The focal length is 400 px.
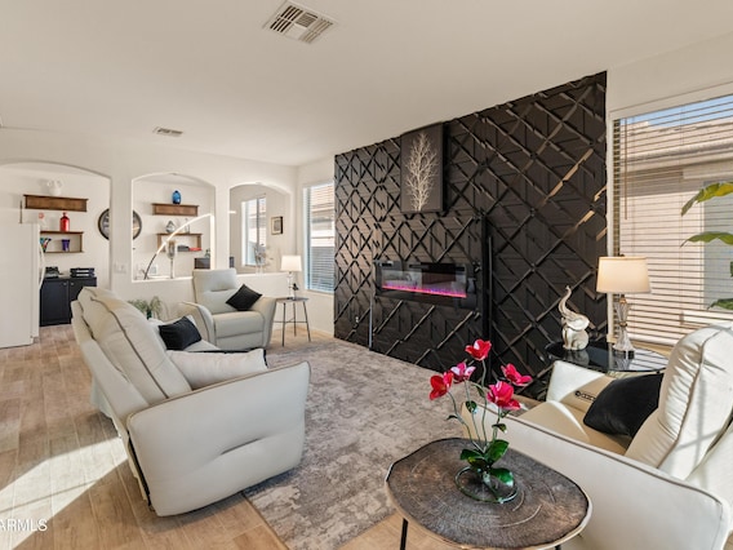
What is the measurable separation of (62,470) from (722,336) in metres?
3.30

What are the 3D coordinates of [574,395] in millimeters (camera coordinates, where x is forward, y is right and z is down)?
(2301, 1208, 699)

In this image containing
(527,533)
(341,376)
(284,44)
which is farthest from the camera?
(341,376)

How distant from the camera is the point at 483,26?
2530mm

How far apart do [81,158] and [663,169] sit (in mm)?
6101

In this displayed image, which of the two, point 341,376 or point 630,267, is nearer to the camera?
point 630,267

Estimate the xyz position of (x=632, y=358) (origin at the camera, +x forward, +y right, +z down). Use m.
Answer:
(2.55, 1.71, 0.53)

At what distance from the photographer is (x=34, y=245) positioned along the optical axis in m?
5.51

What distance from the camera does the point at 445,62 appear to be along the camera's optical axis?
9.95 ft

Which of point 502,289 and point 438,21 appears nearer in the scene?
point 438,21

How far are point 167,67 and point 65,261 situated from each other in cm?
617

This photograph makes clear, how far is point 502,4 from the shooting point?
7.56ft

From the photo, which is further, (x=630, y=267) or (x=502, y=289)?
(x=502, y=289)

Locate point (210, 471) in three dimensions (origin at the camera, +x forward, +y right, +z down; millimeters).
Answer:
(1936, -754, 954)

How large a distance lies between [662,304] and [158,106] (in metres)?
4.79

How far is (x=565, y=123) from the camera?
3370 millimetres

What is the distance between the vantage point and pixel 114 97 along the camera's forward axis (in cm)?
376

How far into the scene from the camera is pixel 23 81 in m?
3.39

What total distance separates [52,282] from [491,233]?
7.34 metres

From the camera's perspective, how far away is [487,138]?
3988 mm

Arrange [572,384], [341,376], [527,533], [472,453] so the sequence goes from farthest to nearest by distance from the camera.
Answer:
[341,376] → [572,384] → [472,453] → [527,533]

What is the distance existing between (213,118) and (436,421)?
12.5 feet

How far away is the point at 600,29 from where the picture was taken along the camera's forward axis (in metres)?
2.54
